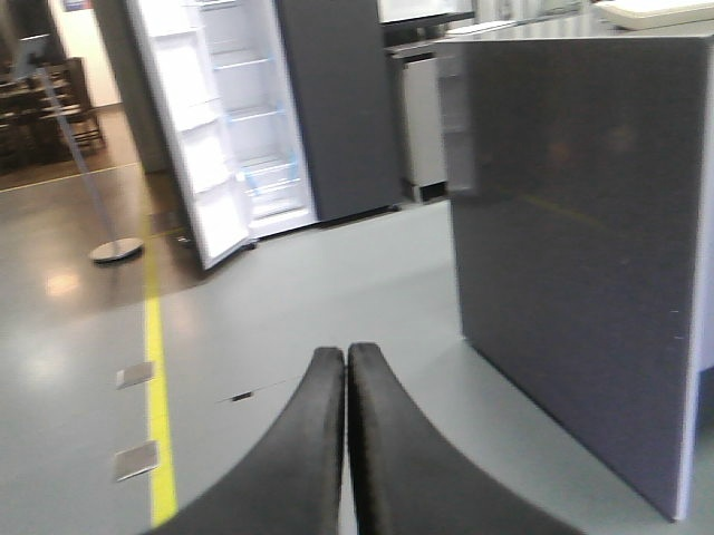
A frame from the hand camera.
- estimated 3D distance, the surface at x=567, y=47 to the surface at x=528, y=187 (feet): 1.1
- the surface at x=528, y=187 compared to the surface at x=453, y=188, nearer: surface at x=528, y=187
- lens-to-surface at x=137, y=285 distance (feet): 8.3
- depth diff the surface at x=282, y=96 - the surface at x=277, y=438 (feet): 8.6
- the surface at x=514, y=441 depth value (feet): 4.3
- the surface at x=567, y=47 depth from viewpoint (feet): 3.2
